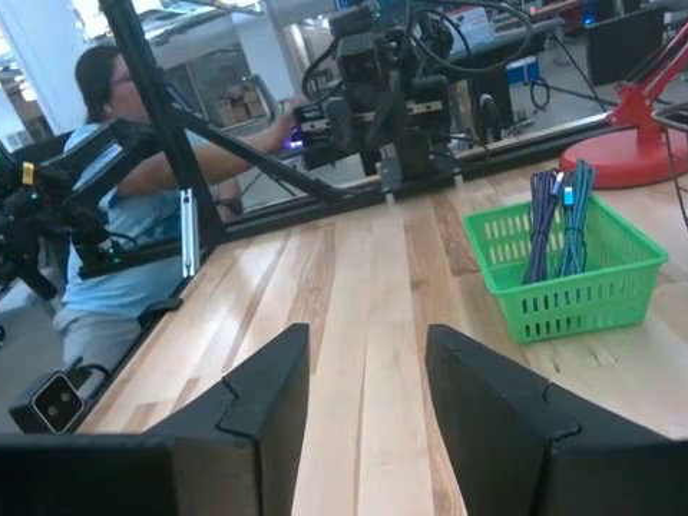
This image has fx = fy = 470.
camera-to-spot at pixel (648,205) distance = 493 millimetres
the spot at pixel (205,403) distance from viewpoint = 65 millimetres
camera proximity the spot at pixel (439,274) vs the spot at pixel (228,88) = the spot at pixel (439,274)
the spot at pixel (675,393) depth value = 280 millimetres
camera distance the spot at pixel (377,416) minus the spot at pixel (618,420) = 265 millimetres
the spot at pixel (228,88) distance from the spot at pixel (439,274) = 4724 millimetres
